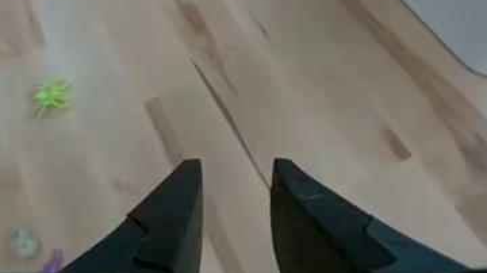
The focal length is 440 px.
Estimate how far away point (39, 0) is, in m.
0.343
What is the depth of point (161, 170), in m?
0.268
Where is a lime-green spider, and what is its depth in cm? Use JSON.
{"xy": [50, 95], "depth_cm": 30.0}
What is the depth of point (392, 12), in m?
0.312
